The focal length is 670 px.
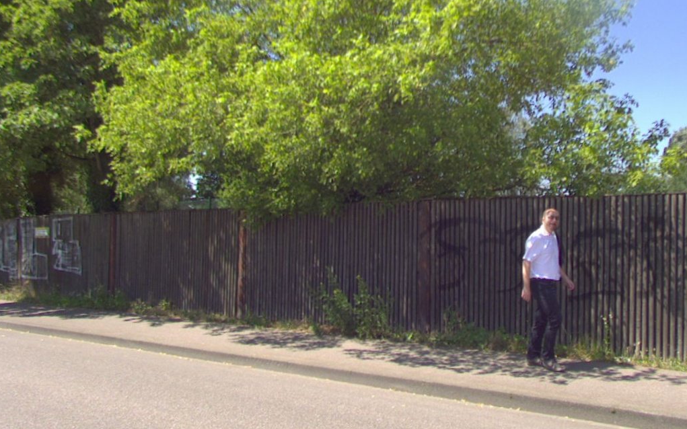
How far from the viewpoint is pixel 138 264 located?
1434cm

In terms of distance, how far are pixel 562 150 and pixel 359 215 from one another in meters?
3.48

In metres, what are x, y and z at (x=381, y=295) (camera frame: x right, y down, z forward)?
(0.61, 1.23, 10.48)

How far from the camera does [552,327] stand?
7.63 metres

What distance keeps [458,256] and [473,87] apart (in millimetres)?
2379

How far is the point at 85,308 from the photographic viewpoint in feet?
47.7

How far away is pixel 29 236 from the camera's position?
55.9 ft

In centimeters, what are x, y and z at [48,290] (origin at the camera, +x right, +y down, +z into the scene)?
(-711, 180, 1642)

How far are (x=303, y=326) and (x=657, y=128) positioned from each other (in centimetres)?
627

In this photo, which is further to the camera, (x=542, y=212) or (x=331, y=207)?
(x=331, y=207)

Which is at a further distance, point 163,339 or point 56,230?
point 56,230

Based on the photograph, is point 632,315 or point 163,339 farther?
point 163,339

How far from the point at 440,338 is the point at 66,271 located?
10.3m

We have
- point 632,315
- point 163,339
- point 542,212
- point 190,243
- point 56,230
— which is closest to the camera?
point 542,212

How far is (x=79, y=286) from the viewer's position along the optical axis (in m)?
15.6

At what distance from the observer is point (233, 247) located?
12.7 m

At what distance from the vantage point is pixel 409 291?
10.3 m

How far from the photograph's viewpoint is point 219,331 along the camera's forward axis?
11166mm

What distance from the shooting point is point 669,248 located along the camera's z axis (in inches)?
317

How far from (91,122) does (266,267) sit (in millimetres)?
6092

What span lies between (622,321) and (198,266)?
26.4ft

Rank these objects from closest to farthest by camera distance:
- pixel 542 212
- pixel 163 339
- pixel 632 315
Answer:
pixel 542 212 → pixel 632 315 → pixel 163 339

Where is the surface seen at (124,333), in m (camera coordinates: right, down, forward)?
(-3.63, 1.92, 11.21)
